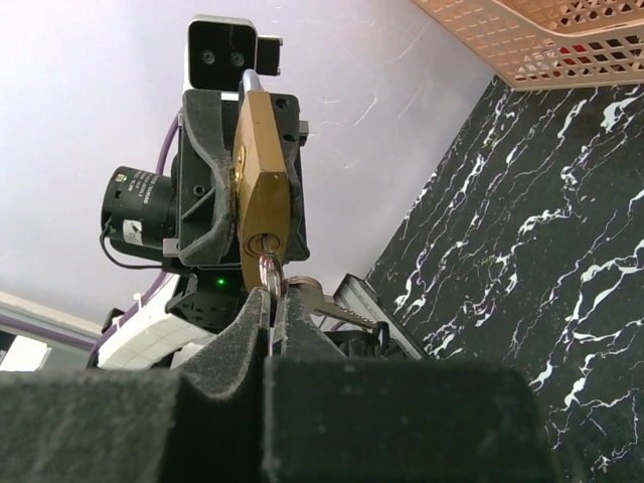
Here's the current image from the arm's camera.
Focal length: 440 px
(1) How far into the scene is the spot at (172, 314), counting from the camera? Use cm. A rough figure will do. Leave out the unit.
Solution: 38
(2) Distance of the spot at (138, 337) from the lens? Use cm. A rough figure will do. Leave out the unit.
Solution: 43
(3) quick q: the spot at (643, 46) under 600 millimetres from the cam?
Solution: yes
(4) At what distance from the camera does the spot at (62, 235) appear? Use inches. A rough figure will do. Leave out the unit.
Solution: 27
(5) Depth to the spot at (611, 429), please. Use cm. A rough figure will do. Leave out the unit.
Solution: 37
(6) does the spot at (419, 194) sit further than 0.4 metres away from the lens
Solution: yes
